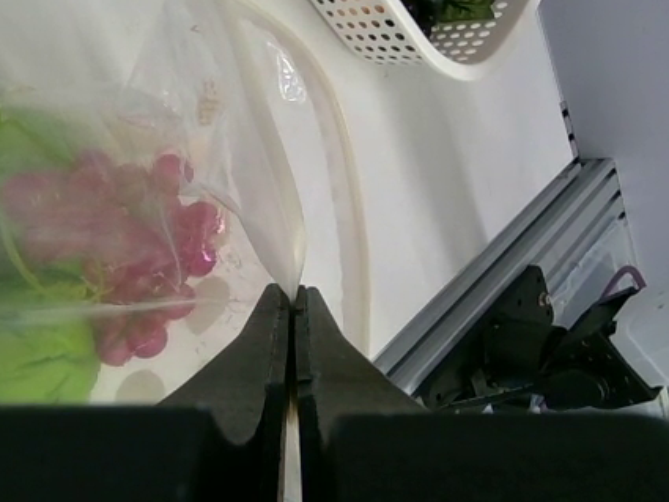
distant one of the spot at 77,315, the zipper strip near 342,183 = the zipper strip near 342,183
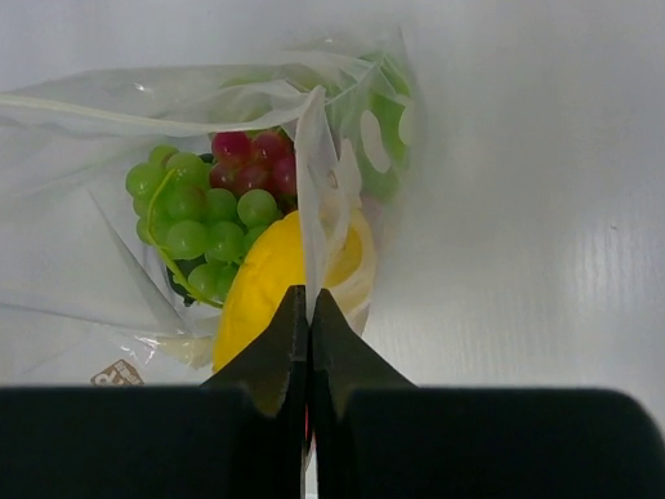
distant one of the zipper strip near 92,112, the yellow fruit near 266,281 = the zipper strip
